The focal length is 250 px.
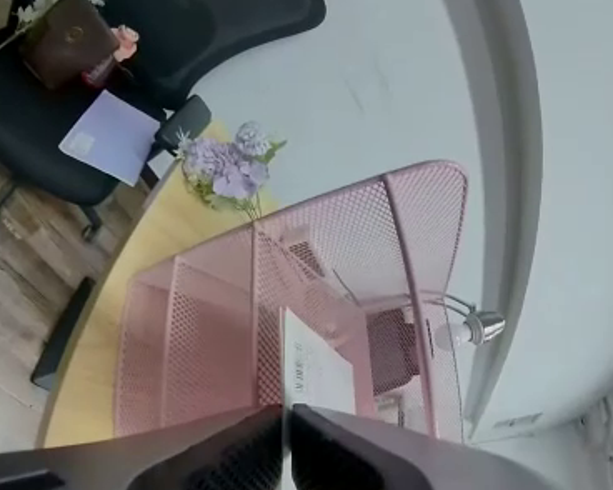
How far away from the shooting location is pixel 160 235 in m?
0.264

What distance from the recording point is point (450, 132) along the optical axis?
81.0 cm

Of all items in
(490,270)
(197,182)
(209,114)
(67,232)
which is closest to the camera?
(197,182)

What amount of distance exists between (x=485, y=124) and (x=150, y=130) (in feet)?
3.503

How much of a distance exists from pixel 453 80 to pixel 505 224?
25.17 inches

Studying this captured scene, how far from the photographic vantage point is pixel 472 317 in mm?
386

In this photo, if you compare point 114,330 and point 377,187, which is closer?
point 377,187

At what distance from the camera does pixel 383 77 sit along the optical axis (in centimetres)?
74.5

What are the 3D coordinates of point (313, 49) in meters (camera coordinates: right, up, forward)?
(0.032, 0.624, 0.716)

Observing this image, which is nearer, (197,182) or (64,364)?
(64,364)

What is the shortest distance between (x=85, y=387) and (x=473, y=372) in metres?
2.373

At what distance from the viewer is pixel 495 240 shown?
3.358ft

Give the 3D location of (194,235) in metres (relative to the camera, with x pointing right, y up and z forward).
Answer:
(-0.146, 0.015, 0.311)

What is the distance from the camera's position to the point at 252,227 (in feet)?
0.511

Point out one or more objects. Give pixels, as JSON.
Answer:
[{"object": "organizer", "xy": [200, 307]}, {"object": "notebook", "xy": [325, 357]}]

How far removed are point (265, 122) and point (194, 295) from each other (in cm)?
85.7

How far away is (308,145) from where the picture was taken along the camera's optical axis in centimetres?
91.2

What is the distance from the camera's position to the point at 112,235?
0.847 m
